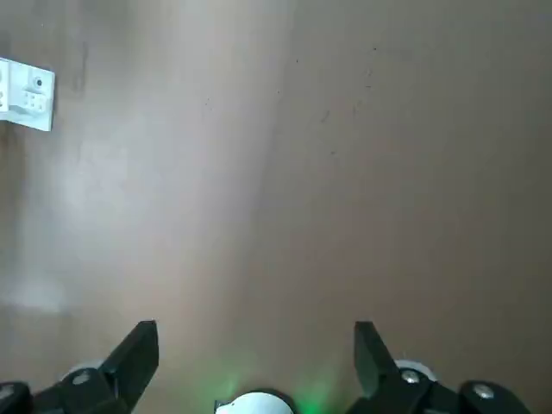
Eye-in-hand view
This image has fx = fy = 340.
Q1. Work out how far the surface at column 341, row 45 is from the camera's viewpoint.
A) 150.8 cm B) 88.6 cm C) 52.1 cm
A1. C) 52.1 cm

Q2. Work out how far the surface at column 24, row 134 is from the camera's viewpoint.
A) 137.0 cm B) 210.3 cm C) 89.2 cm D) 58.1 cm
A2. D) 58.1 cm

Q3. Work out how far the surface at column 210, row 354 is from the camera's viewpoint.
A) 35.9 cm B) 67.1 cm C) 19.2 cm D) 10.3 cm
A3. B) 67.1 cm

Q4. Work out how far the surface at column 156, row 178 is from the camera's viewpoint.
A) 58.9 cm B) 88.0 cm C) 39.4 cm D) 131.6 cm
A4. A) 58.9 cm

Q5. Work out how far the surface at column 277, row 336 is from the camera's viewpoint.
A) 162.4 cm B) 102.9 cm C) 65.2 cm
A5. C) 65.2 cm

Q6. Work out how far the surface at column 172, row 235 is from the camera's viewpoint.
A) 100.8 cm B) 61.3 cm C) 165.8 cm
A6. B) 61.3 cm

Q7. I want to know how far the surface at column 523, row 193 is from the camera.
A) 27.8 cm B) 55.8 cm
A7. B) 55.8 cm

